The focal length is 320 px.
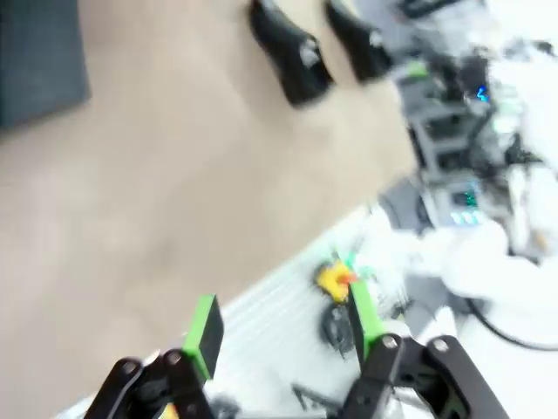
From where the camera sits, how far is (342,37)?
68.6 centimetres

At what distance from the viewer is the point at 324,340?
32.49 inches

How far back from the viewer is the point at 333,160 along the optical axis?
2.197 ft

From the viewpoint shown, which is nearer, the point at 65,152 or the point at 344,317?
the point at 65,152

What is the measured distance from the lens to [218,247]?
515 mm

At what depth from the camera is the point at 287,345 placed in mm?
755

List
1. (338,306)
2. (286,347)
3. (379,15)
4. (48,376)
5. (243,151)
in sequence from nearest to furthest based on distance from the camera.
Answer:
(48,376) < (243,151) < (286,347) < (338,306) < (379,15)

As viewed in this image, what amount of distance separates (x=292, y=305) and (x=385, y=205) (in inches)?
64.11

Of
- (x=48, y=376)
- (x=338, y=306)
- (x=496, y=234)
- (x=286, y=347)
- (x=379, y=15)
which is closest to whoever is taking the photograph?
(x=48, y=376)

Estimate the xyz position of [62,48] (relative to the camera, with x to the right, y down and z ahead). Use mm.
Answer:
(-287, -219, 305)

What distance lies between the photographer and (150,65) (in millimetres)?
451

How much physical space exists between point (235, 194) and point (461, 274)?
1.657 ft

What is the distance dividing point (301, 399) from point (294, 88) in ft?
2.403

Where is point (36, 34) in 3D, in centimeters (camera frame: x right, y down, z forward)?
(-31.9, -23.5, 27.3)

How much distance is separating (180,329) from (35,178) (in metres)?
0.322

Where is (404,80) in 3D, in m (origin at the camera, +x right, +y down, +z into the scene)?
(1.075, -1.156, 2.428)

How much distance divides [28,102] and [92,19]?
0.203 meters

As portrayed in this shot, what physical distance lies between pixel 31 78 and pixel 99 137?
0.470 ft

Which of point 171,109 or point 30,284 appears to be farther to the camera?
point 171,109

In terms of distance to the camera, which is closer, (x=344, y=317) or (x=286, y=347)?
(x=286, y=347)

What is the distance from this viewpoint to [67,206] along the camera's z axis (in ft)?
1.245

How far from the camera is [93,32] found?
1.284 feet

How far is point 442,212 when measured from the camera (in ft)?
8.937
